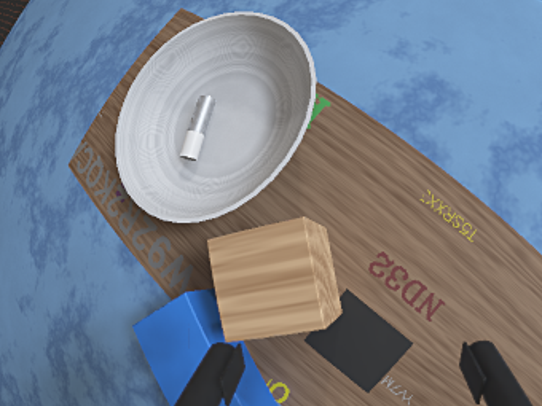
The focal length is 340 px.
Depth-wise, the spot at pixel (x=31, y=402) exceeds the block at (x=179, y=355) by 0.13 meters.
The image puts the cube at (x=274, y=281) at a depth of 0.17 meters.
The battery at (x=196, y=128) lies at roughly 0.26 meters from the camera.
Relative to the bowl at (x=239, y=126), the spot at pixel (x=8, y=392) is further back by 0.10 meters.
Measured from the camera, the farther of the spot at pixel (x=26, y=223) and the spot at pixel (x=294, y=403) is the spot at pixel (x=26, y=223).
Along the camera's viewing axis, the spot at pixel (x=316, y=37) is 0.26 meters out.
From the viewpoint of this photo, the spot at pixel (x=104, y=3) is 0.39 meters away.
